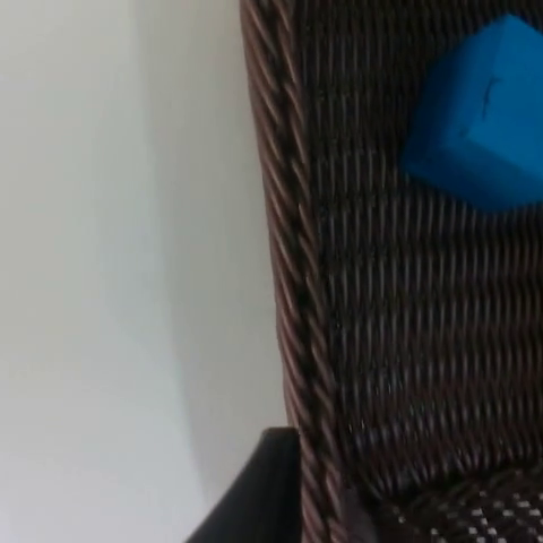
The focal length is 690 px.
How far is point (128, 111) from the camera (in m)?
0.276
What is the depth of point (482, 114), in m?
0.248
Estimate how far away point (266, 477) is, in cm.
12.6
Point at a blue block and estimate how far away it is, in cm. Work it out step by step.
Position in the image: (505, 114)
Edges: (474, 205), (535, 29)
Apparent span = √((535 − 474)² + (205 − 29)²) = 186 px
Physical span ≈ 7.3 cm
Distance = focal length × physical span / apparent span = 690 × 7.3 / 186 = 27.1 cm
